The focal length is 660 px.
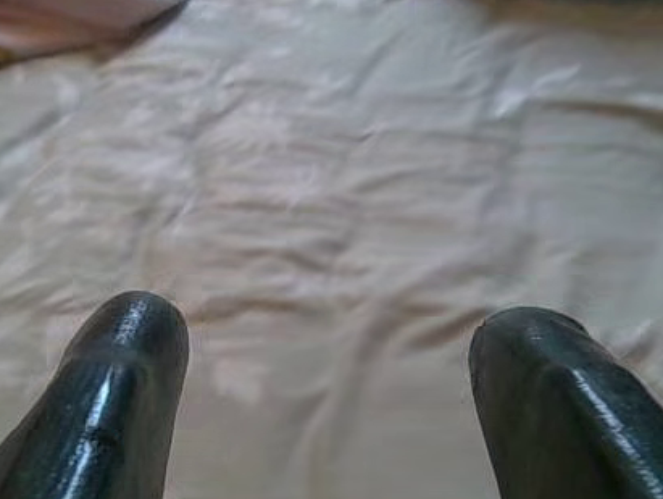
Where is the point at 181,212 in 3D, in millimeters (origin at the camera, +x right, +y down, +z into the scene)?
(-120, -29, 509)

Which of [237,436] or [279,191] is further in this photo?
[279,191]

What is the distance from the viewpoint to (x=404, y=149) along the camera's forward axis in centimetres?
59.5

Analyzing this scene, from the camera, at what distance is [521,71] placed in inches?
28.04

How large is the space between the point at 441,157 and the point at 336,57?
208 millimetres

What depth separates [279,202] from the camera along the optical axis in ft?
1.723

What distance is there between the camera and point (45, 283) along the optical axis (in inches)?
17.29

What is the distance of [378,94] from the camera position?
26.28 inches

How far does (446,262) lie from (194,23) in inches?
18.55

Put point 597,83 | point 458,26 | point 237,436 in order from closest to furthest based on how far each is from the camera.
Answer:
1. point 237,436
2. point 597,83
3. point 458,26

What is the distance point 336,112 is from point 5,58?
350mm

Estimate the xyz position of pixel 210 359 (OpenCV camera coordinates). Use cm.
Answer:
(-7.6, 6.9, 39.7)

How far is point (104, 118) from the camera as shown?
0.607 metres

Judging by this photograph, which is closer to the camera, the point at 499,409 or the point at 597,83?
the point at 499,409

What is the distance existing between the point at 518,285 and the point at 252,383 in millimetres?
204

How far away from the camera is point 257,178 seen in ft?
1.807

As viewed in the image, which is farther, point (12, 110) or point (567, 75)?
point (567, 75)

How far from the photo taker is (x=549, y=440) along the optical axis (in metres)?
0.077

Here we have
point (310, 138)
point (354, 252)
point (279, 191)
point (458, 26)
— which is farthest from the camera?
point (458, 26)

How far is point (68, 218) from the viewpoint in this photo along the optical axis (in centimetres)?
49.4

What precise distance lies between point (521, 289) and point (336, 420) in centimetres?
17.3

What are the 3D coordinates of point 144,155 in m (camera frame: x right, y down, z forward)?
(-0.165, -0.082, 0.566)

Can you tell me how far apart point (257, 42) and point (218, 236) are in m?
0.337
